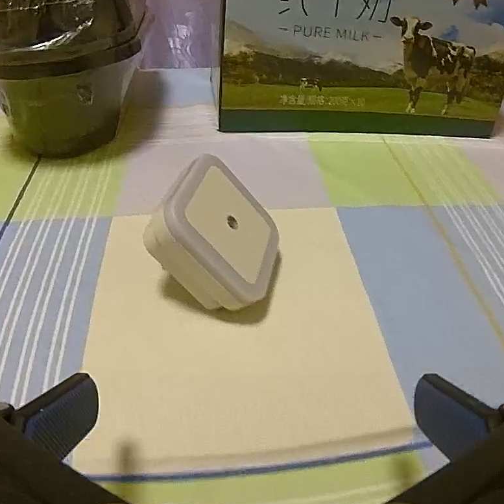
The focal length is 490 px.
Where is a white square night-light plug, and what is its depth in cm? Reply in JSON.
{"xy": [210, 236], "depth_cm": 21.6}
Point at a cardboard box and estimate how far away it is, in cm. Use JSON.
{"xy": [362, 16], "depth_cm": 33.8}
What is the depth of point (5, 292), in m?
0.237
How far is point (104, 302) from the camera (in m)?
0.239
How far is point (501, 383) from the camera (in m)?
0.218
